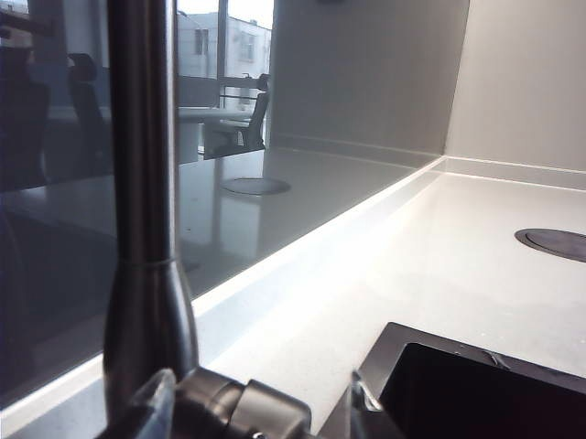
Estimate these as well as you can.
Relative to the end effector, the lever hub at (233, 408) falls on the left.
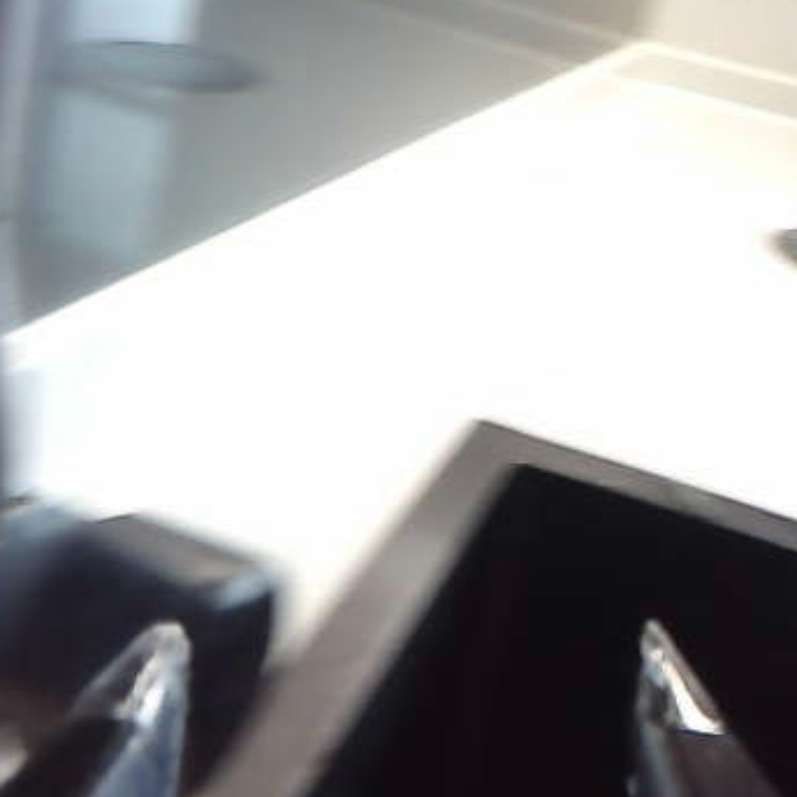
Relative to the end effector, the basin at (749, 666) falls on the right.
